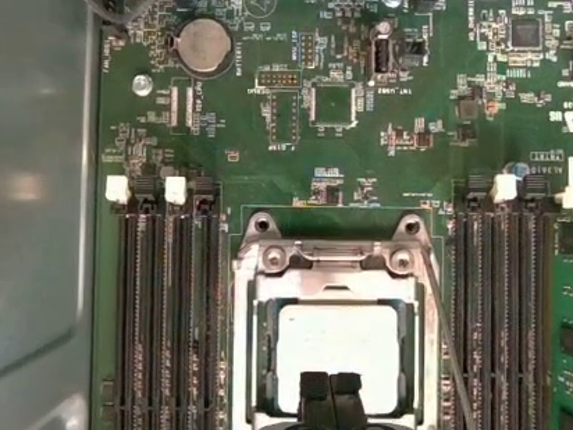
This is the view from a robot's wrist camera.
From where the camera sits, does the green motherboard at pixel x=316, y=135 lie nearer than the spot at pixel x=47, y=252?
Answer:
no
If I'm looking through this camera, how far away is the cpu cover at pixel x=331, y=256 (inches)? A rough figure will do. Don't use digits.
Answer:
eight inches
How far is the spot at pixel x=348, y=270 from where the picture was taken (inches)? A rough figure will do. Don't use digits.
Answer:
eight inches
So is the spot at pixel x=206, y=31 further from the camera than 11 inches, would you say?
Answer:
no
